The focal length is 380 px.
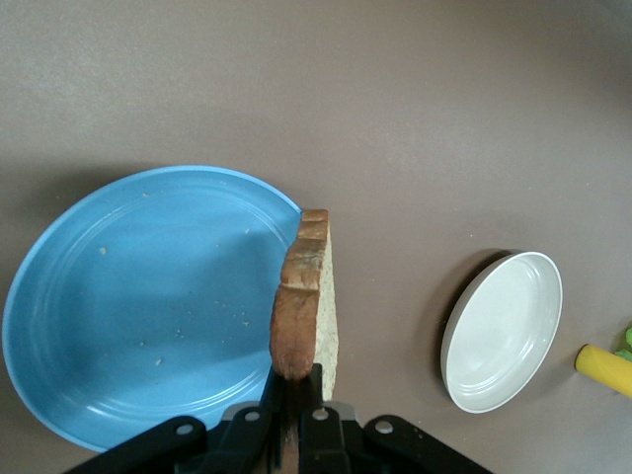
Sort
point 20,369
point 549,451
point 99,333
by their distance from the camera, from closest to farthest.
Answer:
1. point 20,369
2. point 99,333
3. point 549,451

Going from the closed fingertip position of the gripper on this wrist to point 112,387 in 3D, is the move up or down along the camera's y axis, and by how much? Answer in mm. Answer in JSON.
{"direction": "down", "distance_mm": 33}

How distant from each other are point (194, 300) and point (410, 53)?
256 millimetres

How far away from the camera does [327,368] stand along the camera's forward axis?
0.19 metres

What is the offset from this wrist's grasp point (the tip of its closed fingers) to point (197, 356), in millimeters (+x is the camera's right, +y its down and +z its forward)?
(-77, 20, 108)

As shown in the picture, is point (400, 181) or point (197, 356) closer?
point (197, 356)

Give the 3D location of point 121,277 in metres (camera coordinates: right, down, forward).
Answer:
(-0.122, 0.023, 0.235)

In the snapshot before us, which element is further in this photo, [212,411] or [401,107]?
[401,107]

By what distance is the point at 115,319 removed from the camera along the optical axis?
239mm

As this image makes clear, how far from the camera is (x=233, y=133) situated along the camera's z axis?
258 millimetres

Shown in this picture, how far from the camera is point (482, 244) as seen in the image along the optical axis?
0.42 m

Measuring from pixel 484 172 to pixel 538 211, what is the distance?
0.12m

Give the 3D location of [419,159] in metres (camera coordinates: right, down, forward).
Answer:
(0.090, -0.073, 0.343)

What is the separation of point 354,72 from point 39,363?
0.28 metres

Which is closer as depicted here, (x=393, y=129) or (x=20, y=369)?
(x=20, y=369)

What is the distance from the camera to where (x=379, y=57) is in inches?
11.71

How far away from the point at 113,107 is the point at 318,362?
0.18m

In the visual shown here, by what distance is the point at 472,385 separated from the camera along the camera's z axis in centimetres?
46.5

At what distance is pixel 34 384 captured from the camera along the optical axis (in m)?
0.20

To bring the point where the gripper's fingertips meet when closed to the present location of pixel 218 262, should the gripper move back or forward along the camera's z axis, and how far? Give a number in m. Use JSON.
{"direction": "forward", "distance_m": 0.102}

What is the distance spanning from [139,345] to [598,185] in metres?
0.57

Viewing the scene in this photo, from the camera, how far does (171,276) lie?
25.2cm

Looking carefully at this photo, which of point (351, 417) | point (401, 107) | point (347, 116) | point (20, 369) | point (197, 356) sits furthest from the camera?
point (401, 107)

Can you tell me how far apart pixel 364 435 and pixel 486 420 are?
0.50 m

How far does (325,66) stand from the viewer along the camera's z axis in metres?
0.28

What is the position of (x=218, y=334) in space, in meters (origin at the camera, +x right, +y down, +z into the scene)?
(-0.073, 0.068, 0.278)

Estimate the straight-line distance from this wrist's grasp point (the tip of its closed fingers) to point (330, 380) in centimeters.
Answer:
4.3
